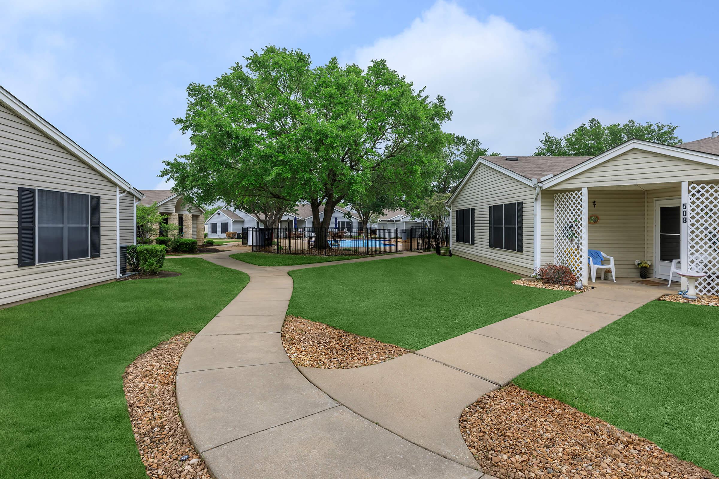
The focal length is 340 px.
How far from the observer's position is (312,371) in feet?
12.8

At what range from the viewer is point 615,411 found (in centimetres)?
303

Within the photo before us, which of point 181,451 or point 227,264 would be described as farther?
point 227,264

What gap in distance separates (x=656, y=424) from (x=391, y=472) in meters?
2.35

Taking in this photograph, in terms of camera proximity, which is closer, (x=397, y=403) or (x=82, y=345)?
(x=397, y=403)

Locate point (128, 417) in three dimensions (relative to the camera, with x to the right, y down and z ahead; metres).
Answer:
(-2.01, 1.55, 2.93)

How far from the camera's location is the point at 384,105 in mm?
16250

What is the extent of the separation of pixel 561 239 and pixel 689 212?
293cm

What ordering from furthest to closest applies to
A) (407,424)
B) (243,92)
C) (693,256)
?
(243,92) > (693,256) > (407,424)

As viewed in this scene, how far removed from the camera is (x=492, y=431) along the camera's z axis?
275 cm

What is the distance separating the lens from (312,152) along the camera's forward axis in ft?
50.8

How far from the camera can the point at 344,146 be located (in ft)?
49.4

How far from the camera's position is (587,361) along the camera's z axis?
419cm

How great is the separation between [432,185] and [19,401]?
35378 mm

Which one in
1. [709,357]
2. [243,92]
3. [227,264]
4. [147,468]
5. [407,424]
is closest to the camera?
[147,468]

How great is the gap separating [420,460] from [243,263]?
47.2ft

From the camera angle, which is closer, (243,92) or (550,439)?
(550,439)

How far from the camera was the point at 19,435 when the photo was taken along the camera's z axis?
2602mm

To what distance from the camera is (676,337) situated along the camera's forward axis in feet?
16.5

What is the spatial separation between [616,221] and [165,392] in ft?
40.7

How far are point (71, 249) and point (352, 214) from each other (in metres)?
38.8

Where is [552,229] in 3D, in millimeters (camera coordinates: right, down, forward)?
(5982, -311, 10469)

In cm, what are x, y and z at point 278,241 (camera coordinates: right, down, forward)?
(-469, 10, 1950)
